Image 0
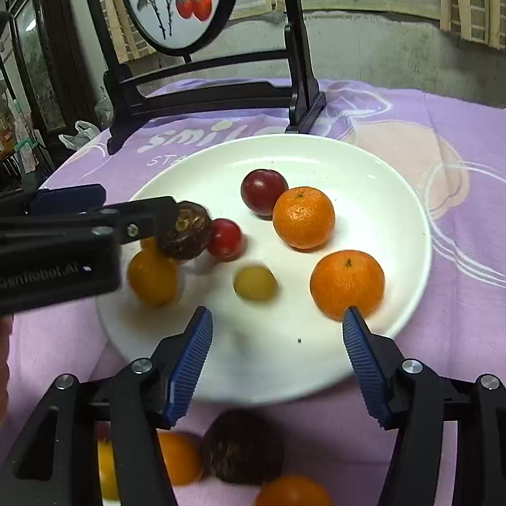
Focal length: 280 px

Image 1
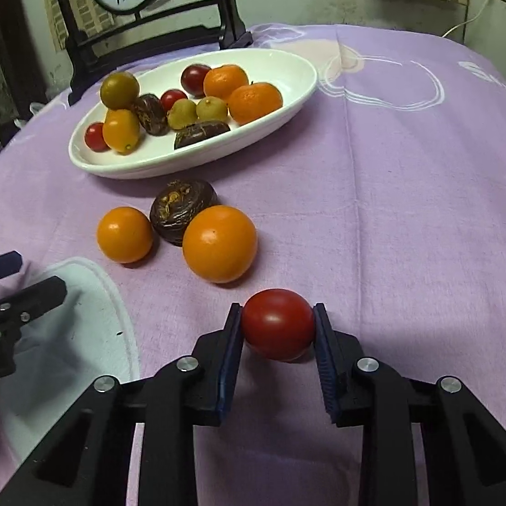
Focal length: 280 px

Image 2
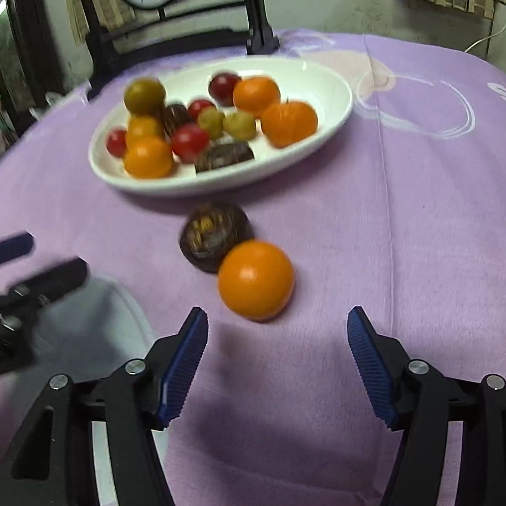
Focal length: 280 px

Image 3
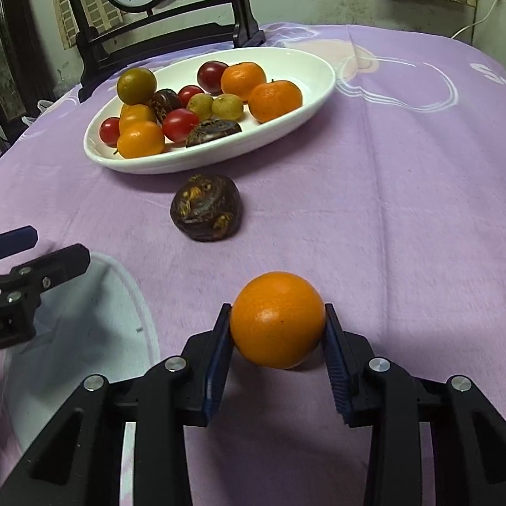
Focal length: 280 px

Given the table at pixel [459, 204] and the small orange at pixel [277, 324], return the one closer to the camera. small orange
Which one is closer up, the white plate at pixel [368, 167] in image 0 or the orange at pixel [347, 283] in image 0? orange
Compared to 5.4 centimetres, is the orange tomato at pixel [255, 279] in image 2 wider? No.
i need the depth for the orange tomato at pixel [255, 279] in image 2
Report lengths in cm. 12.5
